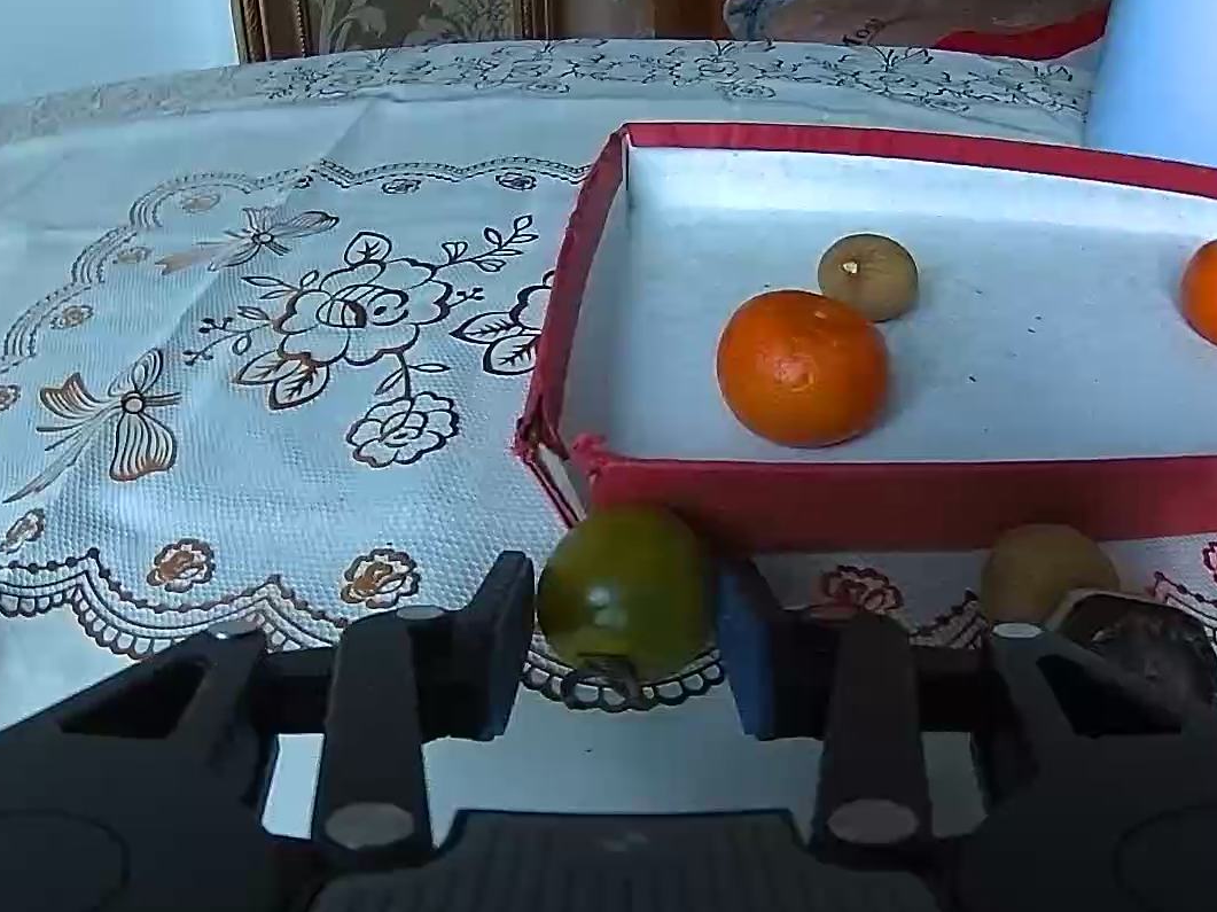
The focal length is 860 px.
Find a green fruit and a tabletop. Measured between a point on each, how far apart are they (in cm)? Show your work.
Green fruit: pixel (622, 591), depth ≈ 14.2 cm
Tabletop: pixel (117, 316), depth ≈ 28.3 cm
Gap across the image ≈ 19.8 cm
Depth gap = 28.3 - 14.2 = 14.1 cm
Straight-line distance = √(gap across the image² + depth gap²) = √(19.8² + 14.1²) = 24.3 cm
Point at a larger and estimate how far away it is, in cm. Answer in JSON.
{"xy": [802, 367], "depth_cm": 20.3}
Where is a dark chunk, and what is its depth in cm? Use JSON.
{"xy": [1149, 648], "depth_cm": 12.5}
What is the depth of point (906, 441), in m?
0.224
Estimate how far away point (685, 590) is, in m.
0.145
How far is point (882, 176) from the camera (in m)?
0.330
